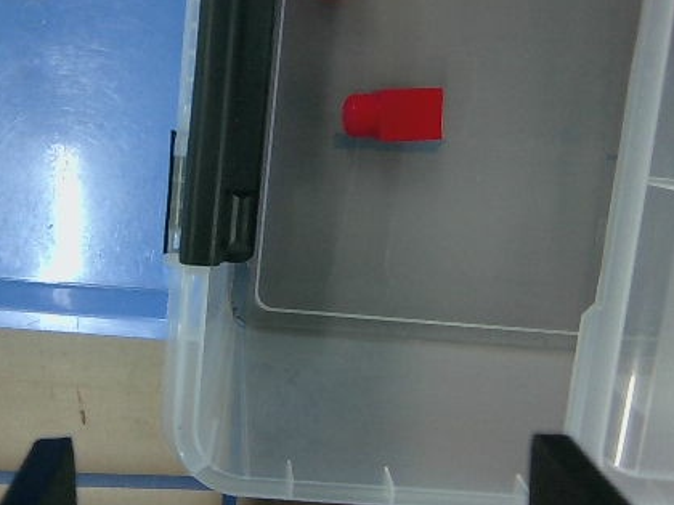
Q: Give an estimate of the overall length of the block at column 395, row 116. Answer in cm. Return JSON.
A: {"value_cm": 6.0}
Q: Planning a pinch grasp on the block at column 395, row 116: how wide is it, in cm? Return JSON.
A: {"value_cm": 3.1}
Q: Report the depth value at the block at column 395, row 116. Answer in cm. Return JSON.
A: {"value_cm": 44.0}
